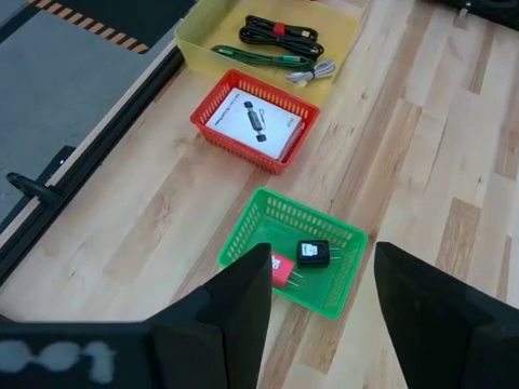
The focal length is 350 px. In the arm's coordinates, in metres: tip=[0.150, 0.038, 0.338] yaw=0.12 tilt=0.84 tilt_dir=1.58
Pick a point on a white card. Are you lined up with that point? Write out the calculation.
White card: at (255, 117)
Going straight down, the gripper lands at: (269, 349)
Offset right in the picture ~ -0.033 m
Offset up in the picture ~ 0.311 m
Picture right, in the arm's axes = (cos(yaw), sin(yaw)) = (cos(0.12), sin(0.12)) = (0.993, 0.120)
Picture up, in the arm's axes = (-sin(yaw), cos(yaw)) = (-0.120, 0.993)
Move = offset right * picture right + offset up * picture up = -0.033 * (0.993, 0.120) + 0.311 * (-0.120, 0.993) = (-0.070, 0.305) m
Target = tip + move = (0.150, 0.038) + (-0.070, 0.305) = (0.080, 0.343) m
Length of the move = sqrt((-0.070)**2 + 0.305**2) = 0.313 m
Lined up (within 0.02 m)? 0.313 >= 0.02, so no
